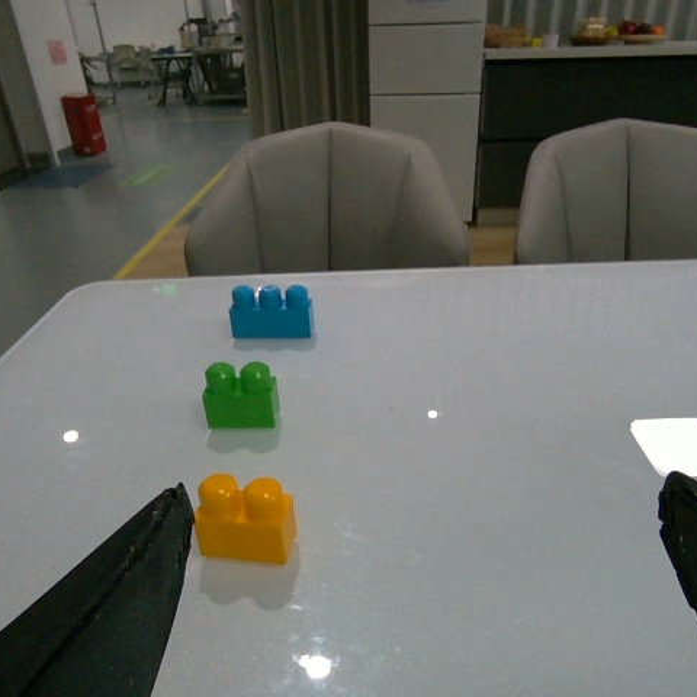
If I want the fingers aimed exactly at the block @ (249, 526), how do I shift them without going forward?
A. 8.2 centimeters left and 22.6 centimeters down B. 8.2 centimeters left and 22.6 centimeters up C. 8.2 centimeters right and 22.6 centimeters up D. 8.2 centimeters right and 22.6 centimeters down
A.
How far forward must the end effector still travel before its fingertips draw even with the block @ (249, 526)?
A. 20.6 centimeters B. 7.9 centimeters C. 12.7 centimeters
A.
